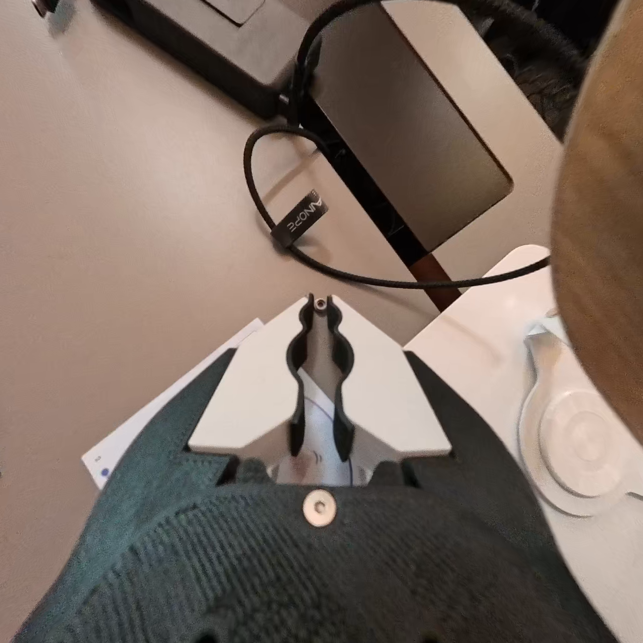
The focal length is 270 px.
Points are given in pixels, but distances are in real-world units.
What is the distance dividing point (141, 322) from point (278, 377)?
98 mm

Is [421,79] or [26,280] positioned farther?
[421,79]

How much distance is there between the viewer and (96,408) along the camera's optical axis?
0.423 feet

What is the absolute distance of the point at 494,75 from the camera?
0.213 meters

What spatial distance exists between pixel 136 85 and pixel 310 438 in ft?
0.737

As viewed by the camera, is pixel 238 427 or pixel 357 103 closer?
pixel 238 427

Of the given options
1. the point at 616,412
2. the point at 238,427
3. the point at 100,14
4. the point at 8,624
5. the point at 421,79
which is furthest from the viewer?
the point at 421,79

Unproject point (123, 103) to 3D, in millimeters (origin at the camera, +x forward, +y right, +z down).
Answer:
(154, -113, -124)

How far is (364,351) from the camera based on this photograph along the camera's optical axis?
0.094 meters

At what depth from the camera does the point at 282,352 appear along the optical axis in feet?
0.305

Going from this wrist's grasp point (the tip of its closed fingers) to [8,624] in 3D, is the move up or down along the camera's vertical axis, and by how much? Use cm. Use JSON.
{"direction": "down", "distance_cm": 13.9}

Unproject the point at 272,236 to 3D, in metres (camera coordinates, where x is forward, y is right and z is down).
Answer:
(0.150, -0.027, -0.047)

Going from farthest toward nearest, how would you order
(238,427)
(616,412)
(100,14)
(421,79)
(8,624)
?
1. (421,79)
2. (100,14)
3. (8,624)
4. (238,427)
5. (616,412)

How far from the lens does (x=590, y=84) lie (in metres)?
0.027

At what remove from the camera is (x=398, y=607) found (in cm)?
3.9

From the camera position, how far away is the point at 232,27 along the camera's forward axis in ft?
0.494

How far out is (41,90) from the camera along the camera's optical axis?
0.479 ft

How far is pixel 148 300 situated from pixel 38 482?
0.092 meters

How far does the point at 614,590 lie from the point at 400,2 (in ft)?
1.382

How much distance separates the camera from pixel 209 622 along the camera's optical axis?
1.49 inches

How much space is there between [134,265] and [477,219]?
0.217 m

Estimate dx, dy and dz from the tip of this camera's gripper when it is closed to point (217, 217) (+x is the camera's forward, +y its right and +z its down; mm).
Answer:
(2, -60, -45)

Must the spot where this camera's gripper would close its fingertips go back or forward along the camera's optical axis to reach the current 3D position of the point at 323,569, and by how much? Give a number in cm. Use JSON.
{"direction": "back", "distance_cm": 11.0}

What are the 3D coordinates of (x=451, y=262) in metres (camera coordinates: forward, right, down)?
(0.180, 0.087, -0.039)

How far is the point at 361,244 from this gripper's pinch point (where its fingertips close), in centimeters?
4.5

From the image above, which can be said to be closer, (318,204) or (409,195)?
(318,204)
